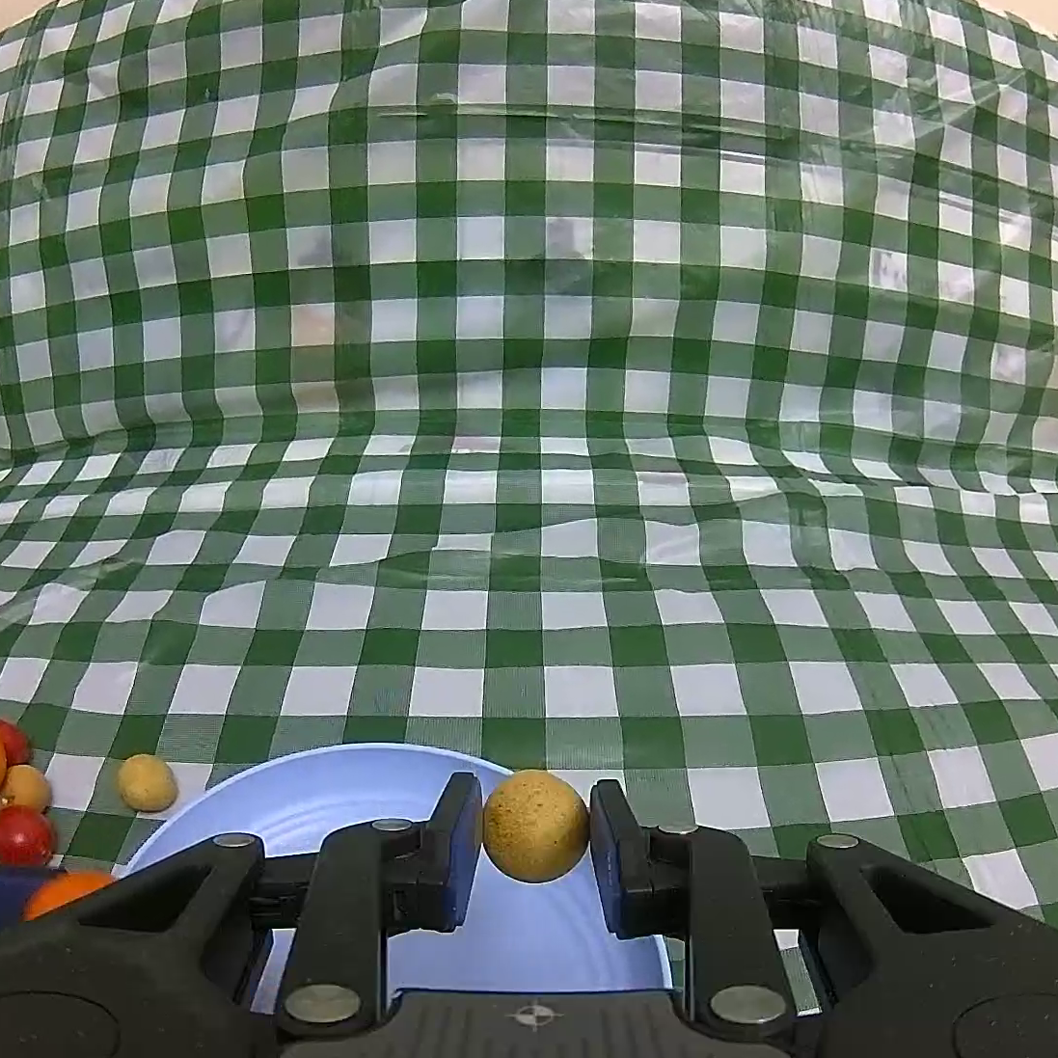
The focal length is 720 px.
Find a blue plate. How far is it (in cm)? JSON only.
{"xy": [529, 938], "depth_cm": 24.5}
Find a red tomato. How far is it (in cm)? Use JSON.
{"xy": [20, 838], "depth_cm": 24.1}
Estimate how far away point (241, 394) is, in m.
0.502
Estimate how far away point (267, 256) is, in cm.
45.2
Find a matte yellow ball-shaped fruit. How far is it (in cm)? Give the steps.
Pixel: (534, 816)
Edge pixels: (536, 770), (536, 882)
Span in the image = 882 − 770 = 112 px
Real span ≈ 2.2 cm
Distance from the camera = focal length × real span ÷ span in the image = 720 × 2.2 ÷ 112 = 14.1 cm
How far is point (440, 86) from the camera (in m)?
0.398
